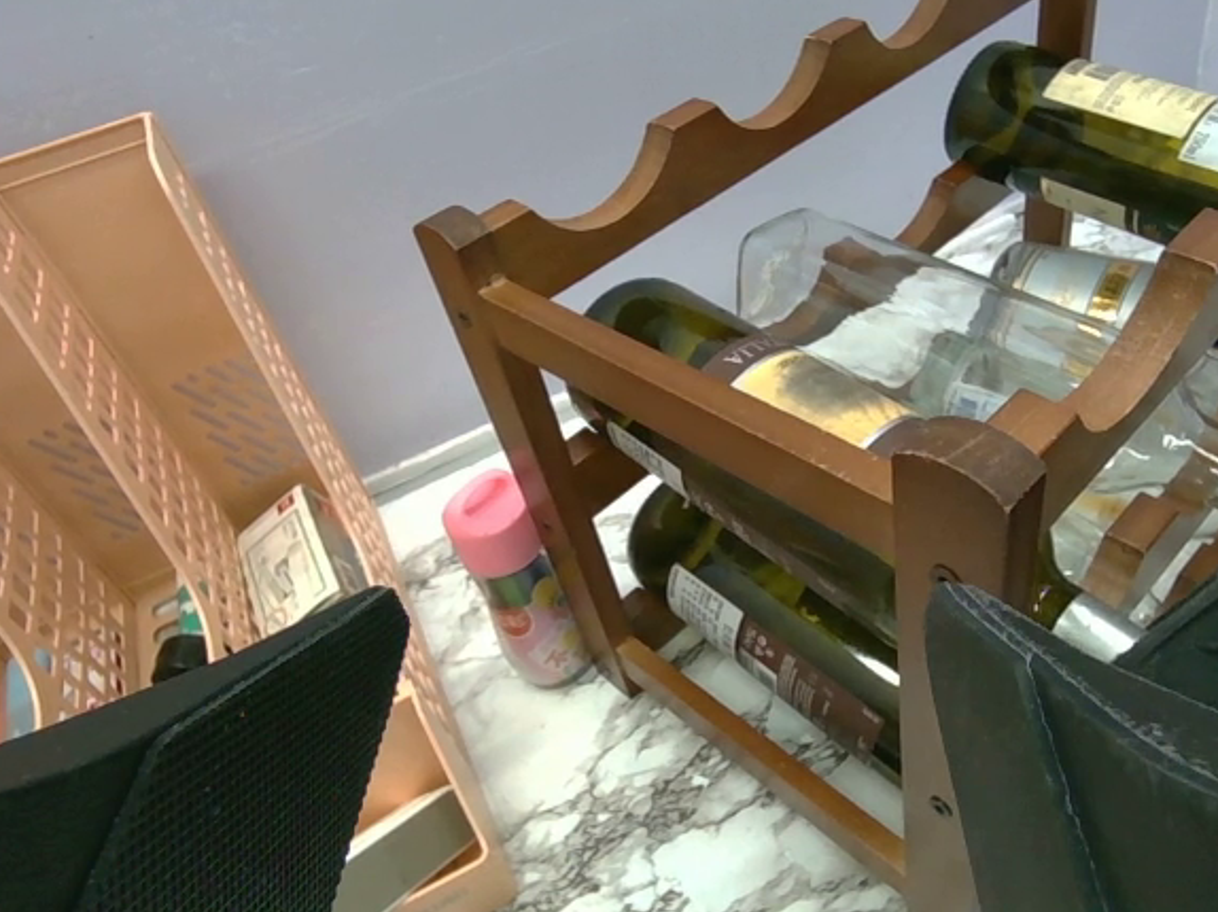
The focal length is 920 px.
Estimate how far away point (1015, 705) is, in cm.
11.0
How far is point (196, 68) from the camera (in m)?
0.471
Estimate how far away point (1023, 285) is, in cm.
54.7
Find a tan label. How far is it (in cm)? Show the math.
Position in the image: (1119, 96)
Edge pixels: (1055, 77), (1200, 118)
Apparent size = √((1200 − 1055)² + (118 − 77)²) = 151 px
Physical size ≈ 7.7 cm
Depth = focal length × physical size / apparent size = 920 × 7.7 / 151 = 46.9 cm
